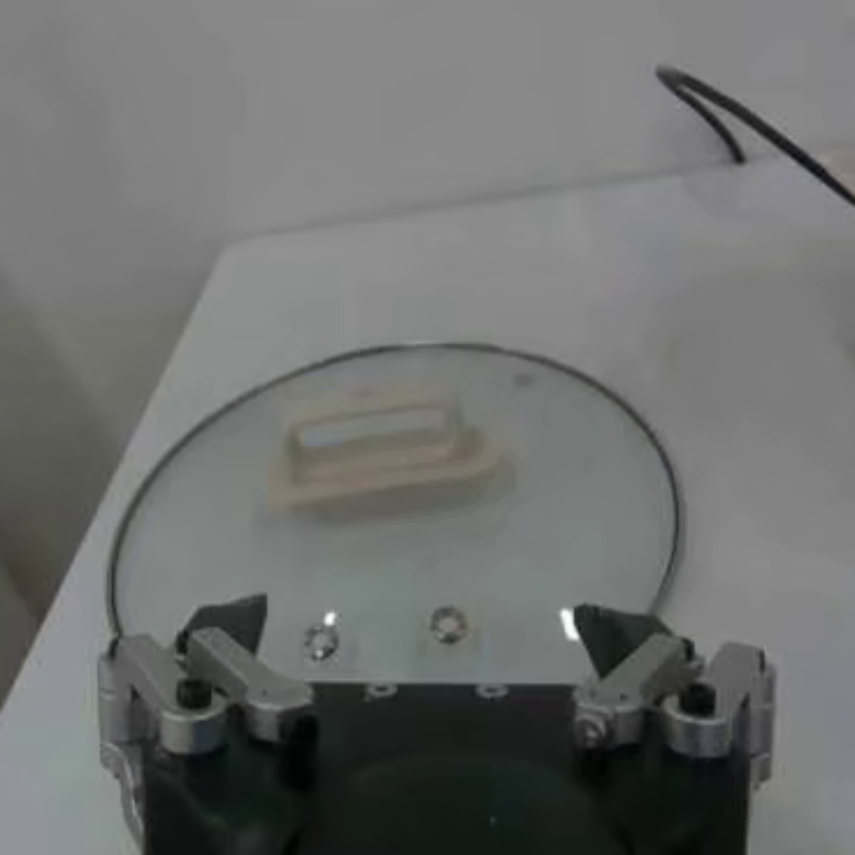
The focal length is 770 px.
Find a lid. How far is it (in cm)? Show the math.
Pixel: (428, 491)
Endpoints: (128, 513), (679, 513)
Size in the image = 679 − 128 = 551 px
True size ≈ 28.1 cm
Distance = focal length × true size ÷ size in the image = 770 × 28.1 ÷ 551 = 39.3 cm
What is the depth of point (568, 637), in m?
0.309
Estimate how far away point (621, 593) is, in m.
0.322
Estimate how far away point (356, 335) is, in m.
0.528
